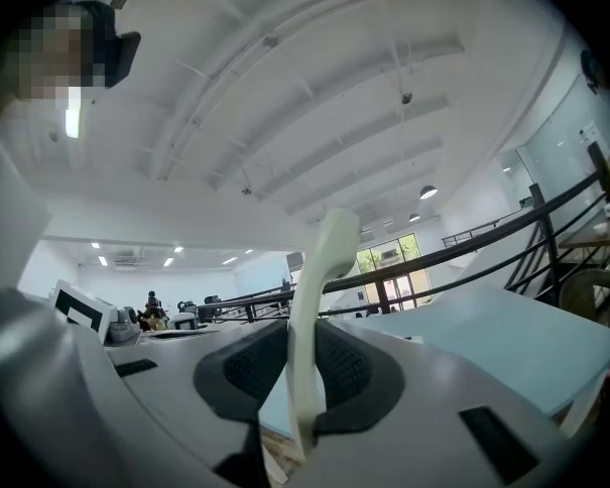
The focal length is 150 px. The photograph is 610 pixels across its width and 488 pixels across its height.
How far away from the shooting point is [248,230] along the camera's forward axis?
4.375 m

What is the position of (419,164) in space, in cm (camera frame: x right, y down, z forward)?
(386.0, -267.0, 408.5)

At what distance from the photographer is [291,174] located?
400.3 centimetres

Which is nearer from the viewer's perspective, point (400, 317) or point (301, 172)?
point (400, 317)

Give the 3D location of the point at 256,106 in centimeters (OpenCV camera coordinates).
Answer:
(-80.1, -228.7, 196.5)

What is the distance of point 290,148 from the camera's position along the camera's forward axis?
10.390 ft

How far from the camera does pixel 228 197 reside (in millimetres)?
3869

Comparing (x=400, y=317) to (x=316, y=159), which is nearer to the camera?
(x=400, y=317)

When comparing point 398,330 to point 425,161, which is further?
point 425,161

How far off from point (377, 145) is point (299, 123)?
2.226 metres

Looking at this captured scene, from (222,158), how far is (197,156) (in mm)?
533

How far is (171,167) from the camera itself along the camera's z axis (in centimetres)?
219.1

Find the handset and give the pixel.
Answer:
(322,282)

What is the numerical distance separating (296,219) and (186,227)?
407.9 cm

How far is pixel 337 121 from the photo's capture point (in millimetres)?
2651

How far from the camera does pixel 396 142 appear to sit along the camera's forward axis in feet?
10.922

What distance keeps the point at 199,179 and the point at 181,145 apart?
4.331 feet

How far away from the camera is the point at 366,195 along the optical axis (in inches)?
220.09
